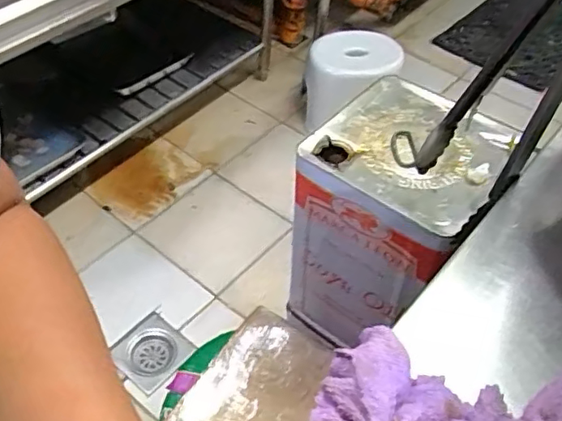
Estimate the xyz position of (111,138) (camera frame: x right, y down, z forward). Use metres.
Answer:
(-0.447, -0.191, 1.558)

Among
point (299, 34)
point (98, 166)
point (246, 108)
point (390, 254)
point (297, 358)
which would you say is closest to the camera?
point (390, 254)

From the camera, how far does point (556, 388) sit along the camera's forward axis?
39.6cm

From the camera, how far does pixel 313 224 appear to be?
81.5cm

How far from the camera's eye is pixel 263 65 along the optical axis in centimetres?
190.2

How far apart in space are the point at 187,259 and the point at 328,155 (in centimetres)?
80.4

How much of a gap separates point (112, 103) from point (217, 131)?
31.6 centimetres

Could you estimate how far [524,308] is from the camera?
45.0 cm

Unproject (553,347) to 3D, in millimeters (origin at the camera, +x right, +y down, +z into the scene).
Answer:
(197, 99, 428)

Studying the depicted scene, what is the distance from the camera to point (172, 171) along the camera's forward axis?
5.544 ft

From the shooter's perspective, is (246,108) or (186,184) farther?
(246,108)

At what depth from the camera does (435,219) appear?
68.6cm

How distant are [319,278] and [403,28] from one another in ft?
5.62

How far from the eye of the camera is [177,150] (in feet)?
5.72

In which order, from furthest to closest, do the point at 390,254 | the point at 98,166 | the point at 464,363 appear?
the point at 98,166
the point at 390,254
the point at 464,363

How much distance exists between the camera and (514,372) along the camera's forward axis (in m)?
0.41

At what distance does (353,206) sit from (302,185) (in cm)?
8.4

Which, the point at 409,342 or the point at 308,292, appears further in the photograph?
the point at 308,292

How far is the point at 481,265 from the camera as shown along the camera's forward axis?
47.6 centimetres

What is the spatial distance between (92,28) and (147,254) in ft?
2.64

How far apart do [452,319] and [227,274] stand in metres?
1.08

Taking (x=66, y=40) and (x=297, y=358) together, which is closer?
(x=297, y=358)

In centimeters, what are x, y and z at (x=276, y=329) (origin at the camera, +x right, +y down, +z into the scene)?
(-0.8, 19.3, 96.0)
